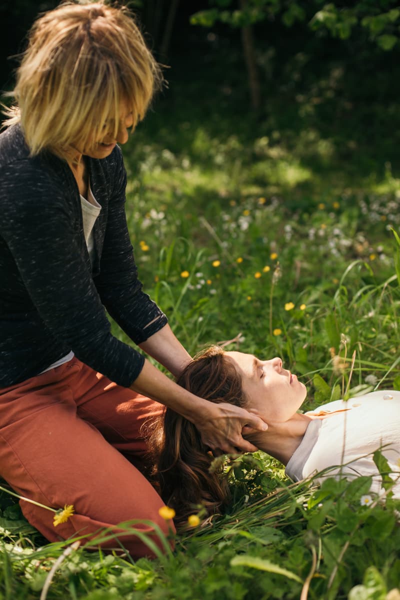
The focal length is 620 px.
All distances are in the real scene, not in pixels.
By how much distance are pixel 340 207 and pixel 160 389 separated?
3817 millimetres

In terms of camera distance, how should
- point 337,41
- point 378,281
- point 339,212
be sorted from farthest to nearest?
point 337,41
point 339,212
point 378,281

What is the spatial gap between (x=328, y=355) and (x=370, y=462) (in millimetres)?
992

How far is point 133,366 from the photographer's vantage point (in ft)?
5.93

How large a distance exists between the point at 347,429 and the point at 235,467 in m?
0.42

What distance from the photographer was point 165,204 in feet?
18.4

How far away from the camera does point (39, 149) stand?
1.65m

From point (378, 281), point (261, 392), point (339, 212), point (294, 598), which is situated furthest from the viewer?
point (339, 212)

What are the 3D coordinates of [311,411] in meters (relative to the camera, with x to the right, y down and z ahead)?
(0.41, 0.41, 2.28)

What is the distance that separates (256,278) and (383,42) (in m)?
2.02

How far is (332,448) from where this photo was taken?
76.1 inches

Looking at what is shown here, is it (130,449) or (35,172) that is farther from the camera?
(130,449)

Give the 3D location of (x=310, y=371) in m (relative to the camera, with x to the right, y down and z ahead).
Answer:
(0.49, 0.32, 2.73)

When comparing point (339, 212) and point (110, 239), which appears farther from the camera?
point (339, 212)

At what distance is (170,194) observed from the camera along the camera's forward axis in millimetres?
5703

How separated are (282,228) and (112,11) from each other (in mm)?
3290

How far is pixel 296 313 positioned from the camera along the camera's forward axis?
3.05 m

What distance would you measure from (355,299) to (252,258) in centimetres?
90

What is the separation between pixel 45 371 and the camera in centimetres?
204

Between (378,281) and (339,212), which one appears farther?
(339,212)

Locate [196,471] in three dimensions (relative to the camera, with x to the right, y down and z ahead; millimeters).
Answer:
(-12, 552, 1979)

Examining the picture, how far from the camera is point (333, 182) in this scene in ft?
21.7

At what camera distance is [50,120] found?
1593 millimetres
